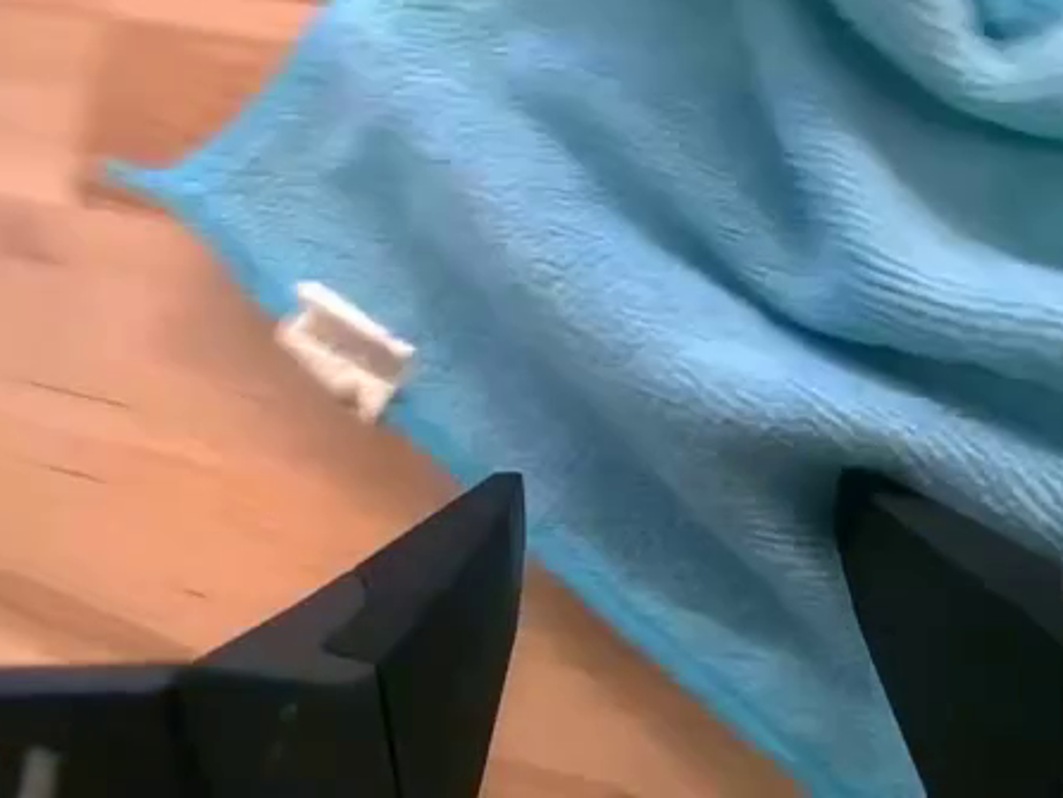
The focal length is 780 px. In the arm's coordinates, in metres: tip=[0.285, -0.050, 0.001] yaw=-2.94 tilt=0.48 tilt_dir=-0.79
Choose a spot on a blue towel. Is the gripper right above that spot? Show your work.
Blue towel: at (842, 253)
Going straight down, the gripper lands at: (688, 503)
Offset right in the image ≈ 0.021 m
Offset up in the image ≈ 0.033 m
Image right, in the arm's axes = (cos(yaw), sin(yaw)) = (cos(-2.94), sin(-2.94)) = (-0.980, -0.200)
Image up, in the arm's axes = (-sin(yaw), cos(yaw)) = (0.200, -0.980)
Move = offset right × image right + offset up × image up = 0.021 × (-0.980, -0.200) + 0.033 × (0.200, -0.980) = (-0.014, -0.037) m
New position = tip + move = (0.285, -0.050) + (-0.014, -0.037) = (0.271, -0.087) m
Distance to move = √((-0.014)² + (-0.037)²) = 0.040 m
Lined up (within 0.02 m)? 0.040 ≥ 0.02, so no
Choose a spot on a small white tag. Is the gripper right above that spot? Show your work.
Small white tag: at (344, 346)
Going straight down, the gripper lands at: (688, 503)
Offset right in the image ≈ -0.059 m
Offset up in the image ≈ 0.023 m
Image right, in the arm's axes = (cos(yaw), sin(yaw)) = (cos(-2.94), sin(-2.94)) = (-0.980, -0.200)
Image up, in the arm's axes = (-sin(yaw), cos(yaw)) = (0.200, -0.980)
Move = offset right × image right + offset up × image up = -0.059 × (-0.980, -0.200) + 0.023 × (0.200, -0.980) = (0.062, -0.011) m
New position = tip + move = (0.285, -0.050) + (0.062, -0.011) = (0.347, -0.061) m
Distance to move = √(0.062² + (-0.011)²) = 0.063 m
Lined up (within 0.02 m)? 0.063 ≥ 0.02, so no
